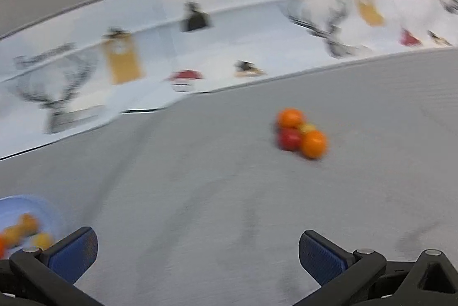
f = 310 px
The big orange near 313,145: how wide?
Answer: 3.5 centimetres
